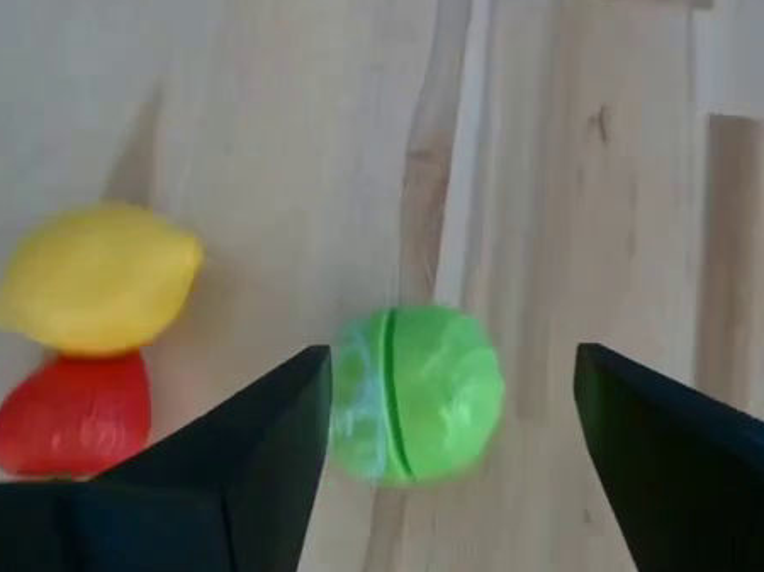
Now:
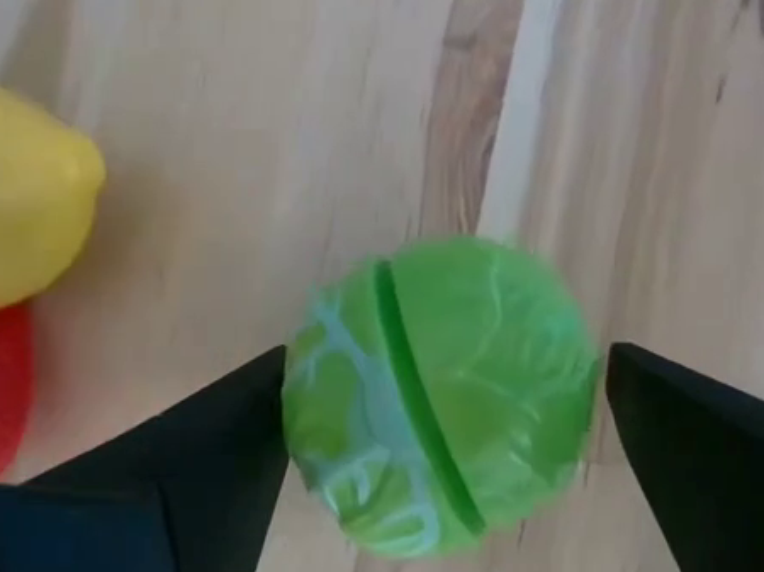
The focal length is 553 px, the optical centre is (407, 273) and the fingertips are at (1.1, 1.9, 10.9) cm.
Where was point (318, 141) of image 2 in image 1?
[331, 223]
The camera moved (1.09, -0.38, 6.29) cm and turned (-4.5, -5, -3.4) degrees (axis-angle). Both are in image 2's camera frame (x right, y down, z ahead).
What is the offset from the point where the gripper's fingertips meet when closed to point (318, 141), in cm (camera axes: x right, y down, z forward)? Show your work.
In image 1: (331, 223)
Lens distortion: small
With the camera's turn undone = (331, 223) rotated by (4.5, 5, 3.4) degrees = (384, 176)
Parallax in x = 384 - 318 = 66 px
Pixels from centre = 384 - 407 = -23 px
Depth = (focal length · move right - pixels from centre · move ahead) / parallax = (553 · 1.09 - (-23) · 6.29) / 66 = (602.77 - (-144.67)) / 66 = 747.44 / 66 = 11.3 cm
Right of the camera = (x - centre x) · depth / focal length = (318 - 407) · 11.3 / 553 = -1.8 cm
Down from the camera = (y - centre y) · depth / focal length = (141 - 273) · 11.3 / 553 = -2.7 cm
From the fingertips = (right, down, depth) - fingertips = (-1.8, -2.7, 11.3) - (1.1, 1.9, 10.9) = (-2.9, -4.6, 0.4) cm
Would closing now pinch that exact spot? no
